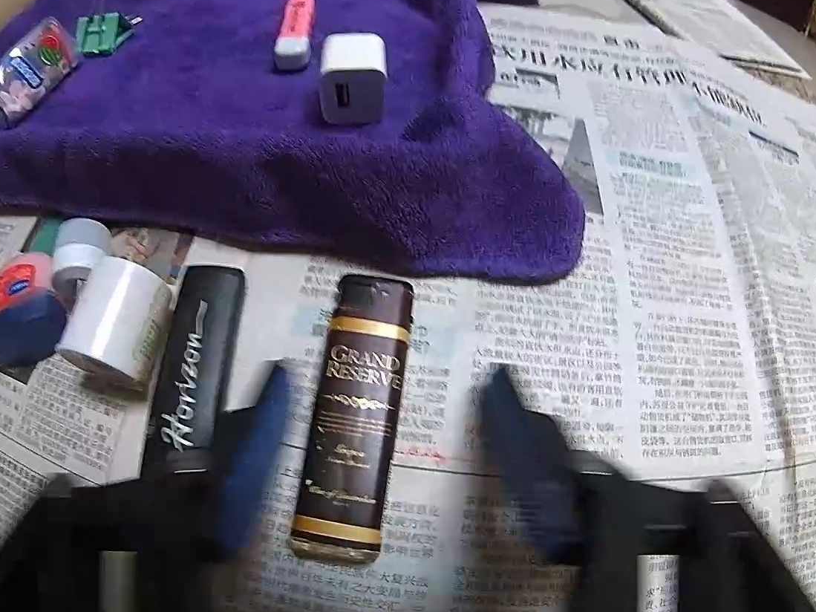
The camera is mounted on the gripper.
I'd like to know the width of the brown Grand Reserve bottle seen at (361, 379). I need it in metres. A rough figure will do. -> I'd put it at 0.02 metres.
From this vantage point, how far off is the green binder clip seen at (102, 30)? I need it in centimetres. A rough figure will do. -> Roughly 22 centimetres.
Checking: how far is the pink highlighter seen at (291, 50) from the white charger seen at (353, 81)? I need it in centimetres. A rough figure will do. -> ~5 centimetres
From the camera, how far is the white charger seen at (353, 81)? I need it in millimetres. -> Estimated at 163 millimetres.
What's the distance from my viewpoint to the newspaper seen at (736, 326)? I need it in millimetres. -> It's 133 millimetres away.
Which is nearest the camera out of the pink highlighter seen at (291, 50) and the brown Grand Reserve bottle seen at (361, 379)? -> The brown Grand Reserve bottle is nearer the lens.
